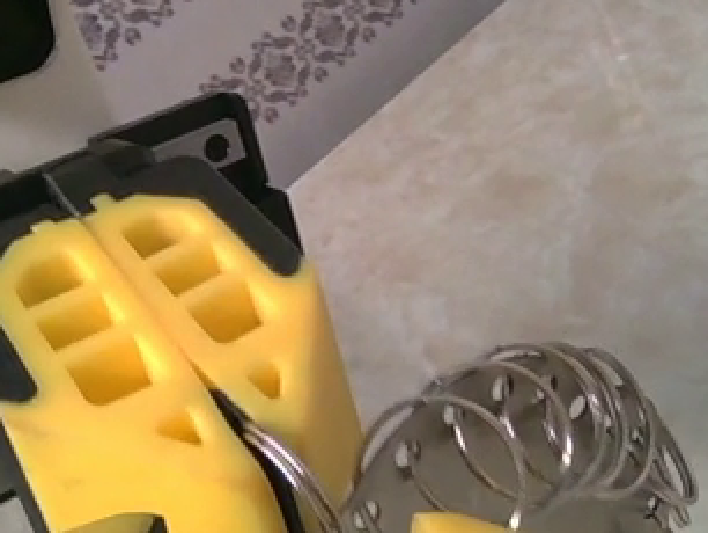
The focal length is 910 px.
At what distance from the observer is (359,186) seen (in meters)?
0.727

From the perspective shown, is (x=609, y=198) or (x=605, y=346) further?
(x=609, y=198)

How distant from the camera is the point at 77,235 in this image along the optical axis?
0.472 feet

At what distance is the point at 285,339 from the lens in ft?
0.419

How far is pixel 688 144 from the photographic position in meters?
0.562

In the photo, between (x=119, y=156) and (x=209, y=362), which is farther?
(x=119, y=156)

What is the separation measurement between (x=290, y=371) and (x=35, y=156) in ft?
0.264

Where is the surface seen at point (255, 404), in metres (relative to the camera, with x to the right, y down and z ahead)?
(-0.013, 0.018, 0.119)

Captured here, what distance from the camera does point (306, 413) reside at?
119mm

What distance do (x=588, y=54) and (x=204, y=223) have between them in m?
0.605

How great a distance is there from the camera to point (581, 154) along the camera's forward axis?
60.9cm

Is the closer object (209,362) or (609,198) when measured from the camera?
(209,362)

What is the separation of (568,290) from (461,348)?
2.68 inches

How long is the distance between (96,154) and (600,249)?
1.354ft

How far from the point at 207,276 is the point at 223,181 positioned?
21 millimetres

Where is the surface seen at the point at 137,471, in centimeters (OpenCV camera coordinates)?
(-2.7, 2.6, 11.5)

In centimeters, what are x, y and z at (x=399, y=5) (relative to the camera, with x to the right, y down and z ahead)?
(4.1, -24.3, 84.2)

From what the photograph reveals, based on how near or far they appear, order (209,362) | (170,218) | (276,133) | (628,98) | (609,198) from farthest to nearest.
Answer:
1. (276,133)
2. (628,98)
3. (609,198)
4. (170,218)
5. (209,362)

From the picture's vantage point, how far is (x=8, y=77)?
0.528ft

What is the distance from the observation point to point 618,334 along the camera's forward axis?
1.579ft

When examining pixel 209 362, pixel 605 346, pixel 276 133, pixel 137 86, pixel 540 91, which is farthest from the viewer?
pixel 276 133

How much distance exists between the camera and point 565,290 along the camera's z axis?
0.525m

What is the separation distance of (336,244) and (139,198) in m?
0.528
